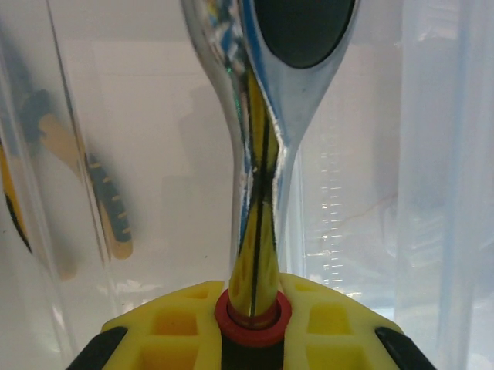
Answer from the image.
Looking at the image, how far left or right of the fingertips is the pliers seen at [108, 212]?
Left 7.9 cm
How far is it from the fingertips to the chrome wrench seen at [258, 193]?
4.7 cm
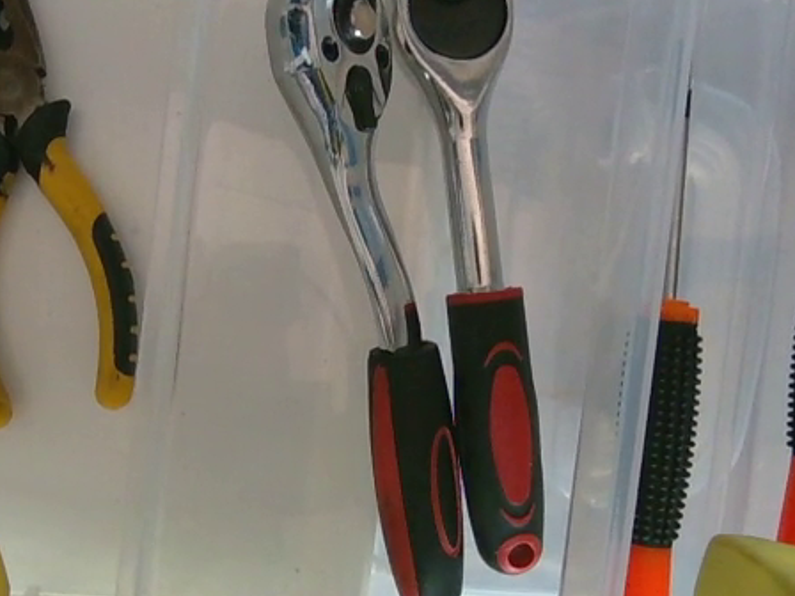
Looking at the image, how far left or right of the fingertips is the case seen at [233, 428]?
Left 3.9 cm
